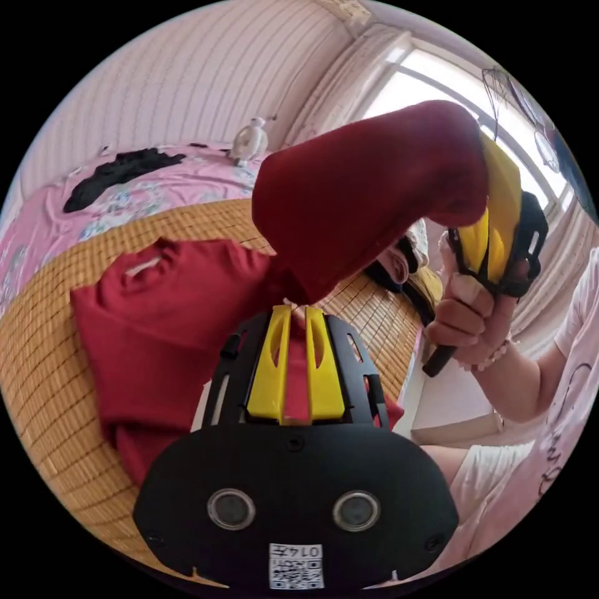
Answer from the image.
The distance between the lens and pixel 175,416 is seven inches.
The z-distance from the camera to pixel 188,374 is nine inches.
In camera coordinates, pixel 232,156 has a depth of thirty-one inches.
The z-distance from the camera to pixel 194,392 is nine inches.
In the real scene, pixel 194,392 and pixel 175,416 are separated by two inches, point to point.
The camera sees pixel 151,361 at a depth of eight inches.
Of pixel 187,178 and pixel 225,237, nearest the camera position is pixel 225,237.
Pixel 188,374 lies at a distance from pixel 151,361 of about three inches.
